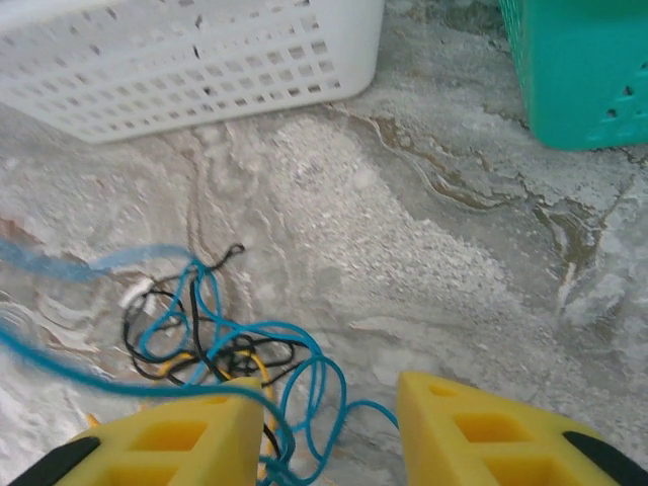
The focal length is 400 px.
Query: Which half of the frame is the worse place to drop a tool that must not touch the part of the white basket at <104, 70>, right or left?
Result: Left.
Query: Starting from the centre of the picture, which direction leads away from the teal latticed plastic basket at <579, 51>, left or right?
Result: Left.
